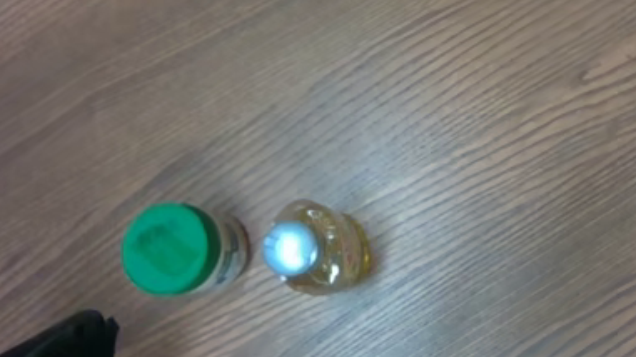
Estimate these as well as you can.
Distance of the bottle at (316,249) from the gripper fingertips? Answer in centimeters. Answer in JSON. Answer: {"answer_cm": 28.4}
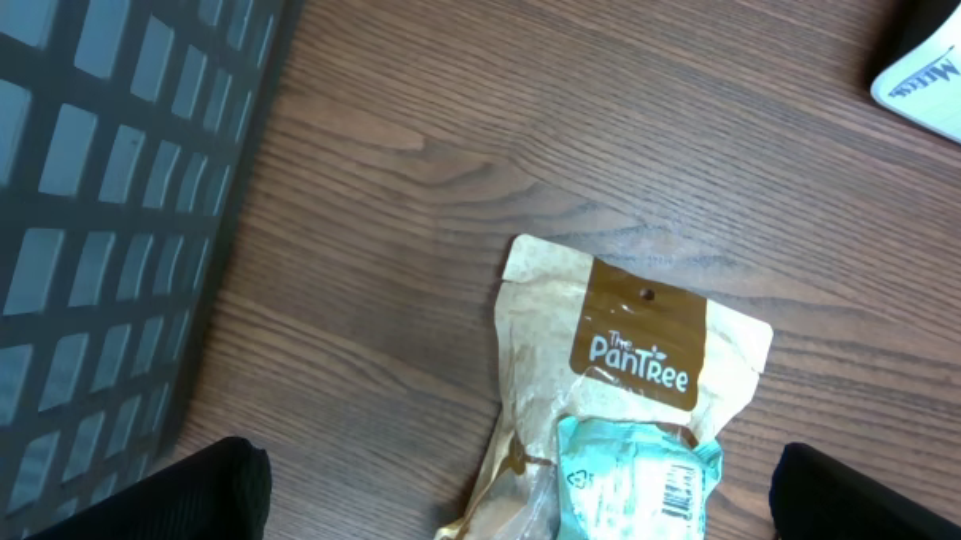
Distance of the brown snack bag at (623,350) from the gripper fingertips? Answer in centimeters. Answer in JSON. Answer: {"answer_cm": 17.2}
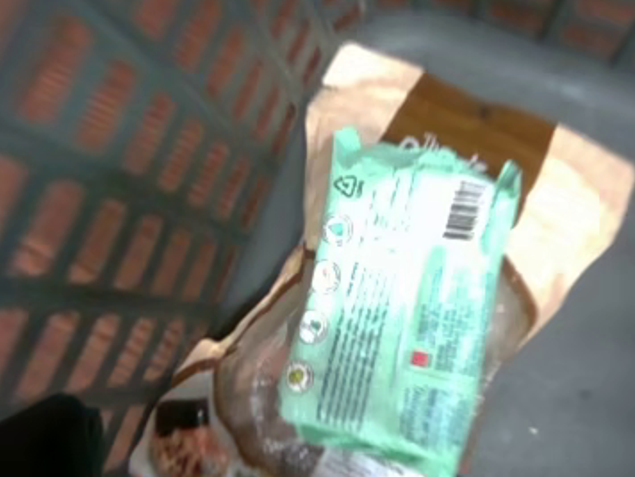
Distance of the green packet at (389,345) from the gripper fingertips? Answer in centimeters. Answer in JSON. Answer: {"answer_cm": 12.6}
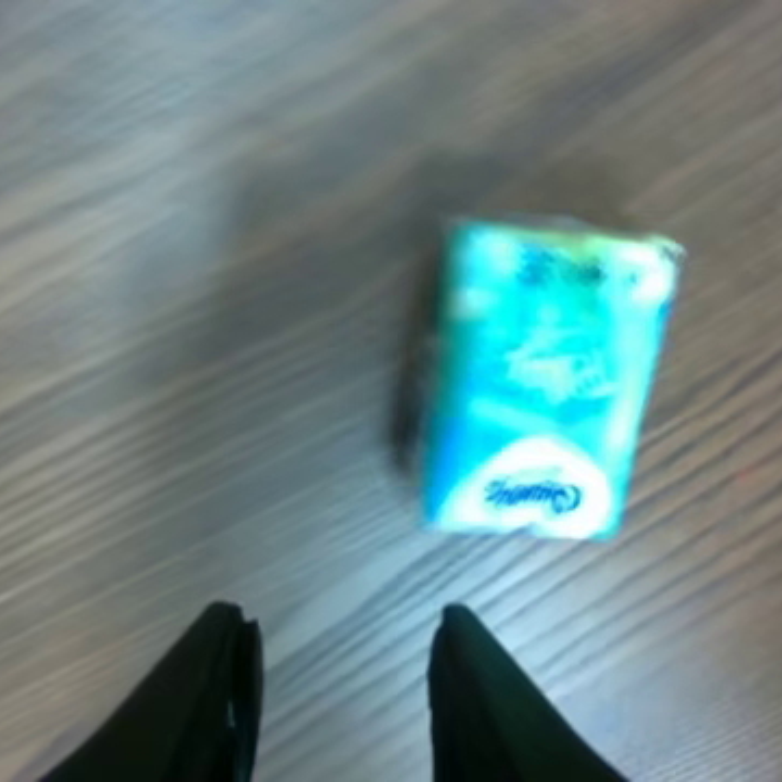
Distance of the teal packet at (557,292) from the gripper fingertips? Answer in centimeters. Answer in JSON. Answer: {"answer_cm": 9.7}
